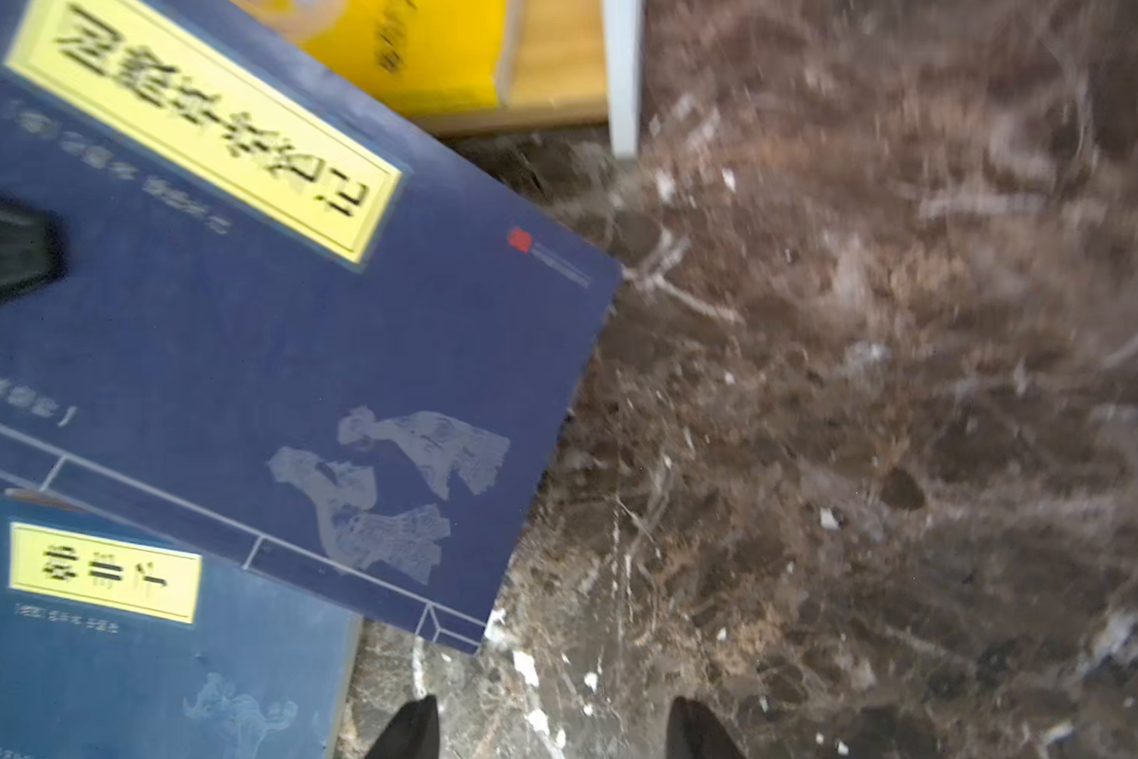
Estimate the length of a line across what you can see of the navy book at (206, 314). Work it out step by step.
Physical size ≈ 12.9 cm
Opposite edges: (128, 522), (304, 55)
Size in pixels = √((304 - 128)² + (522 - 55)²) = 499 px
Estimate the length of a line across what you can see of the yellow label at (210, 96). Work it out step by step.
Physical size ≈ 3.0 cm
Opposite edges: (174, 162), (231, 61)
Size in pixels = √((231 - 174)² + (162 - 61)²) = 116 px
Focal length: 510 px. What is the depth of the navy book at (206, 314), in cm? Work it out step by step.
Distance from the camera = focal length · physical size / size in pixels = 510 · 12.9 / 499 = 13.2 cm
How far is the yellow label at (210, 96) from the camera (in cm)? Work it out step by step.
Distance from the camera = focal length · physical size / size in pixels = 510 · 3.0 / 116 = 13.2 cm
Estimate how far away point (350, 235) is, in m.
0.151
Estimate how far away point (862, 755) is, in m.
0.188
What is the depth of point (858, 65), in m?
0.252
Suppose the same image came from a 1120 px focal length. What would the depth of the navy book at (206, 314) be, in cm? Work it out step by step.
Distance from the camera = focal length · physical size / size in pixels = 1120 · 12.9 / 499 = 29.0 cm
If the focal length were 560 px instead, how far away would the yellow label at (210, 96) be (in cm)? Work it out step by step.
Distance from the camera = focal length · physical size / size in pixels = 560 · 3.0 / 116 = 14.5 cm
